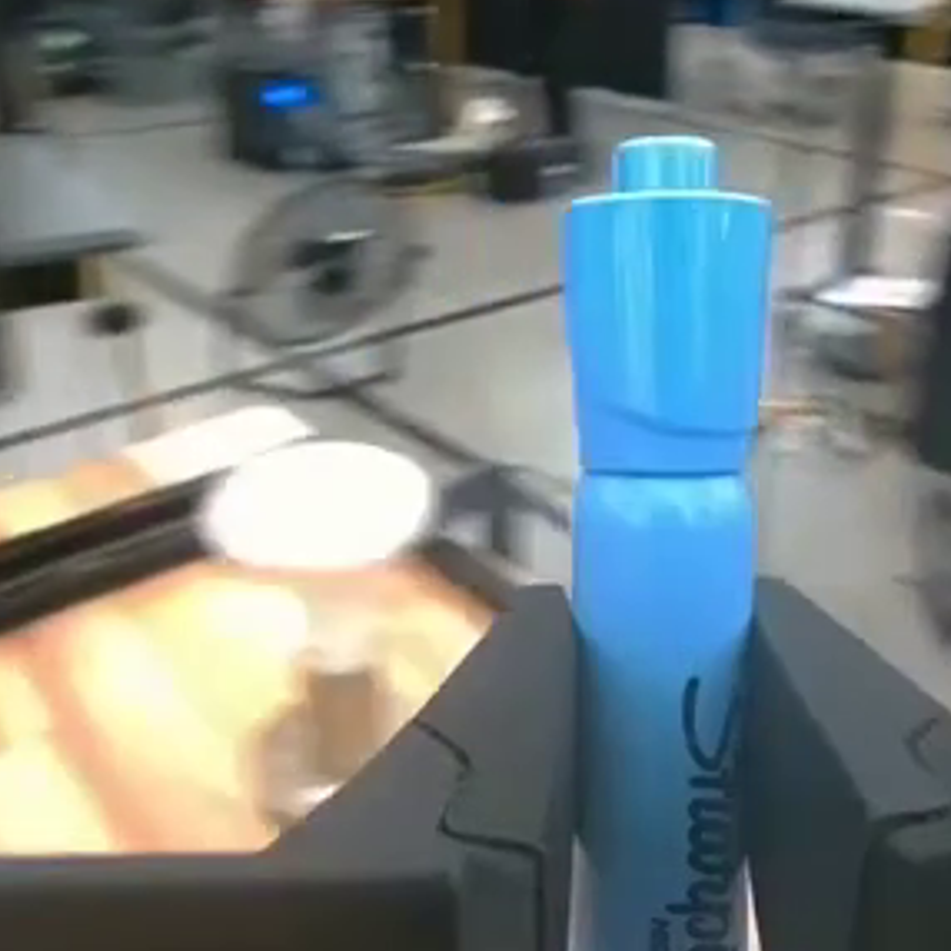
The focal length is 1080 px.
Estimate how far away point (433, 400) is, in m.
2.975
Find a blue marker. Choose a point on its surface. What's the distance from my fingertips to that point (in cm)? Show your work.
Where the fingertips would meet: at (640, 630), depth ≈ 10.9 cm
Blue marker: at (666, 251), depth ≈ 8.7 cm
Forward = object depth − fingertip depth = 8.7 − 10.9 = -2.2 cm
Right of the fingertips ≈ 0.0 cm
Down from the fingertips ≈ -3.4 cm
Straight-line distance = √(forward² + right² + down²) = √((-2.2)² + 0.0² + (-3.4)²) = 4.0 cm
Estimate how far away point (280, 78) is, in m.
4.911
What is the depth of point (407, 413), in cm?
289.1
